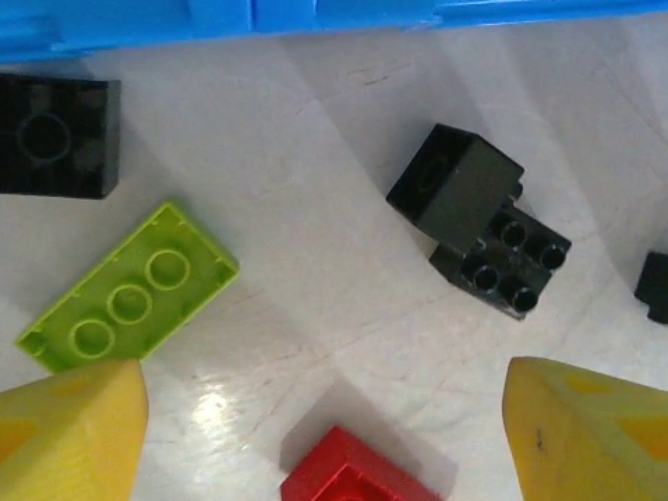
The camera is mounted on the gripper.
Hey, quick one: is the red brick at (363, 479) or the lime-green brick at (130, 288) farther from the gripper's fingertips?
the red brick
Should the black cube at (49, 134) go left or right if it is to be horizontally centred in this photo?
right
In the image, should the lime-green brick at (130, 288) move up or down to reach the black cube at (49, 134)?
up
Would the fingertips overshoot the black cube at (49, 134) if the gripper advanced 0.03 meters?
nope
